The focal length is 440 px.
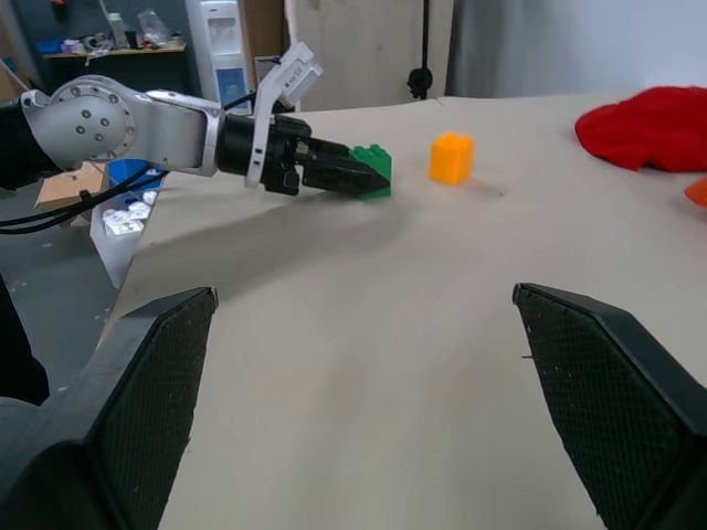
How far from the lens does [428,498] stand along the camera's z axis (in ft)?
0.55

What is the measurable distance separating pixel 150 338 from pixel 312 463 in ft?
0.45

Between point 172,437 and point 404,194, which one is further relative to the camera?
point 404,194

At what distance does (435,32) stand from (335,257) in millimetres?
1044

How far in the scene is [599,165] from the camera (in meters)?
0.46

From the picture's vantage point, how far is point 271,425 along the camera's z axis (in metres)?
0.20

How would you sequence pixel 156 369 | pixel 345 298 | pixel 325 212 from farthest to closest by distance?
pixel 325 212 > pixel 345 298 > pixel 156 369

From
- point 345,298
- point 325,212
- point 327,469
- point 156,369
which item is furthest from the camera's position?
point 325,212

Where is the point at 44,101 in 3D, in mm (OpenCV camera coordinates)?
(-211, -114, 300)

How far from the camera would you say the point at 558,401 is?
0.08m

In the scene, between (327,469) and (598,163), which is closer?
(327,469)

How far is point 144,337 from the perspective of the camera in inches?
2.75

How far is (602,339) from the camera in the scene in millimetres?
71

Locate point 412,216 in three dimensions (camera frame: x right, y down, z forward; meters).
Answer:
(0.056, -0.041, 0.376)

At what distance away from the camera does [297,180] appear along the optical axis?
1.183 feet

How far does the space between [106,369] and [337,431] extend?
150 mm

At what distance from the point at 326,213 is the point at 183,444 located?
1.030 feet

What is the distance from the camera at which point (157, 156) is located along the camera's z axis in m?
0.33

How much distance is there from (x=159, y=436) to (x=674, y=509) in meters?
0.07

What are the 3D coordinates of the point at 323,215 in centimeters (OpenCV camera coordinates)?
(-2.1, -4.3, 38.0)

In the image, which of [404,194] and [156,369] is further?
[404,194]

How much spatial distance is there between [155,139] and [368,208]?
0.591 ft

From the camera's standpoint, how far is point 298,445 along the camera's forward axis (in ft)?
0.63
